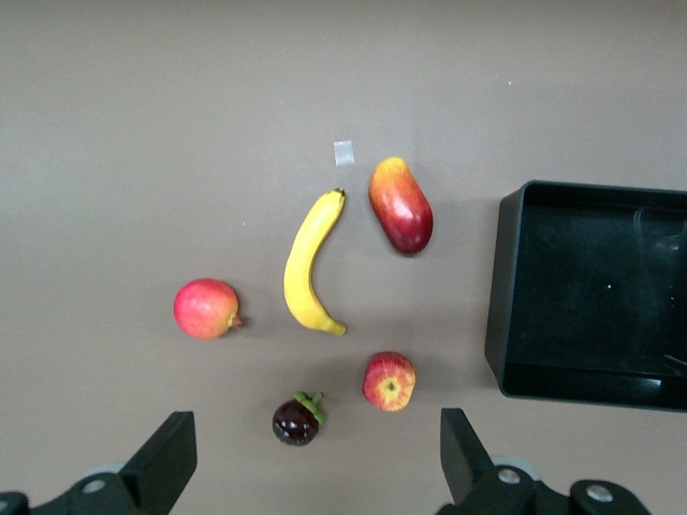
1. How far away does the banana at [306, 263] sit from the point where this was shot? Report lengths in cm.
52.3 cm
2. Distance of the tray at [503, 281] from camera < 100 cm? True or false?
True
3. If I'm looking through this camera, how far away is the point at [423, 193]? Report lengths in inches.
21.4 in
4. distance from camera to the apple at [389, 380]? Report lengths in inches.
19.8 in
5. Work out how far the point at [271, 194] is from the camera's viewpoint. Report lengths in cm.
55.1 cm
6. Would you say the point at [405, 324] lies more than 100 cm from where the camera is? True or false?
False
